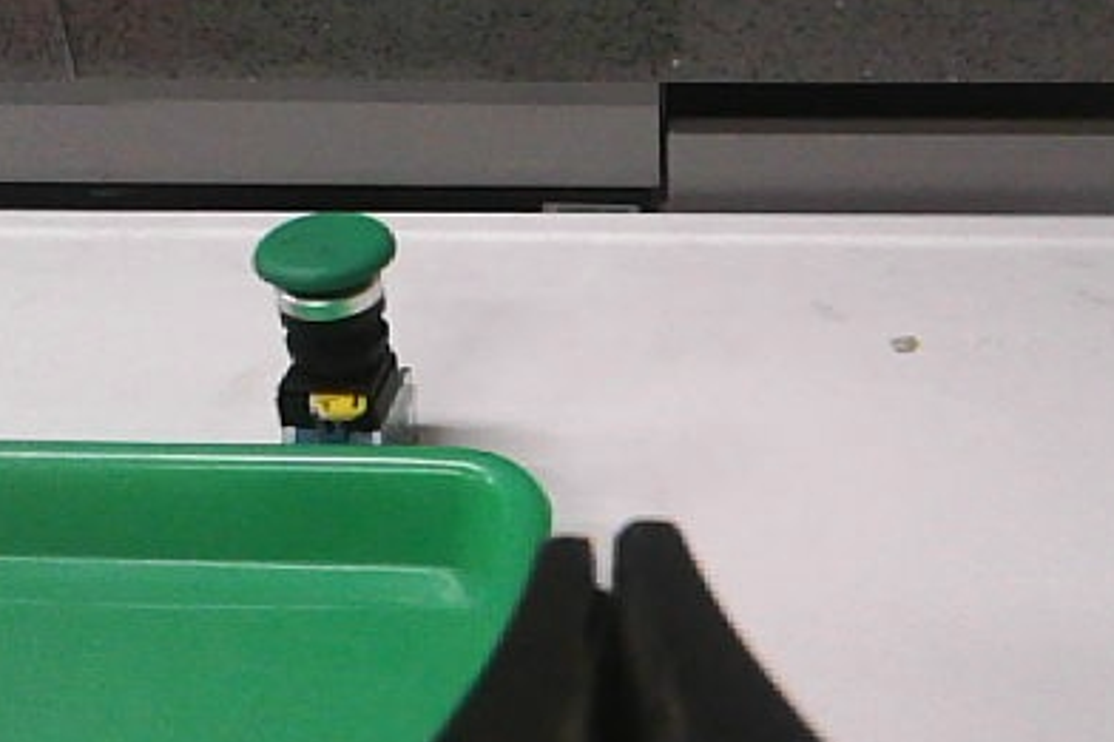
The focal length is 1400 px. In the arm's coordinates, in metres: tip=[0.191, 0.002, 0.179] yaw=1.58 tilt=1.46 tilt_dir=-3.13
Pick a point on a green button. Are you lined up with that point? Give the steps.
Green button: at (316, 257)
Where the gripper would land if lowered straight down: below the picture
Error right in the picture ≈ -0.082 m
Error up in the picture ≈ 0.244 m
Picture right, in the arm's axes = (cos(yaw), sin(yaw)) = (cos(1.58), sin(1.58)) = (-0.009, 1.000)
Picture up, in the arm's axes = (-sin(yaw), cos(yaw)) = (-1.000, -0.009)
Move = error right · picture right + error up · picture up = -0.082 · (-0.009, 1.000) + 0.244 · (-1.000, -0.009) = (-0.243, -0.084) m
Goal = tip + move = (0.191, 0.002) + (-0.243, -0.084) = (-0.052, -0.082) m
Distance to move = √((-0.243)² + (-0.084)²) = 0.257 m
Lined up (within 0.02 m)? 0.257 ≥ 0.02, so no
